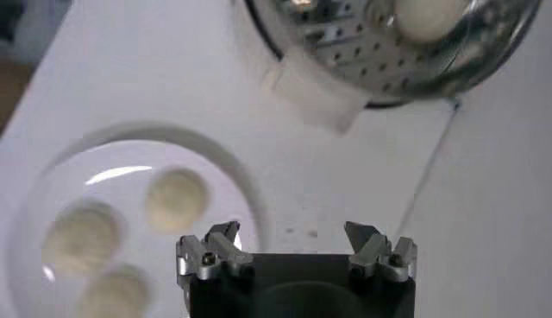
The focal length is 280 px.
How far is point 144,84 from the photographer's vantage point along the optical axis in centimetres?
38.8

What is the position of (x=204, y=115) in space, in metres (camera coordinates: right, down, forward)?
(-0.108, -0.065, 0.411)

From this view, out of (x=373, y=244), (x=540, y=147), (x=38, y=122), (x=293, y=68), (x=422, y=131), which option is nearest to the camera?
(x=373, y=244)

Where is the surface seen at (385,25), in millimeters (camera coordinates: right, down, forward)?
(118, -149, 311)

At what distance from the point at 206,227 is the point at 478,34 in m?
0.410

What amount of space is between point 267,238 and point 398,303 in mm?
333

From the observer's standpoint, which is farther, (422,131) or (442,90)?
(422,131)

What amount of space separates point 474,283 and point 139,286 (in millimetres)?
616

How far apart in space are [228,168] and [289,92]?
0.215m

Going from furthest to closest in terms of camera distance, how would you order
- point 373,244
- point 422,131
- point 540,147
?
point 540,147
point 422,131
point 373,244

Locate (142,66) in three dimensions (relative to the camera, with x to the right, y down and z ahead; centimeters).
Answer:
(-18.7, -12.8, 38.5)

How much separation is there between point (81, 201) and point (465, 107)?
64.1 centimetres

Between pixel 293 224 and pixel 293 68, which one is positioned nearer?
pixel 293 68

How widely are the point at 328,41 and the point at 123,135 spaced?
0.968ft

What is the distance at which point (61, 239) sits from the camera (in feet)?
1.142

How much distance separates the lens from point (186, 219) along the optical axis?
0.414m

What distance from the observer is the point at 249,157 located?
1.416 feet

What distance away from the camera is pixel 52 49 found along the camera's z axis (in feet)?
1.177

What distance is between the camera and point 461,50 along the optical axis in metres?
0.287

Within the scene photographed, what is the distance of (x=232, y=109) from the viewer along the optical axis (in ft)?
1.376

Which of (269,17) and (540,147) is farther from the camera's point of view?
(540,147)

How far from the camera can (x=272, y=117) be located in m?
0.435

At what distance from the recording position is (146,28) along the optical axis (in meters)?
0.383
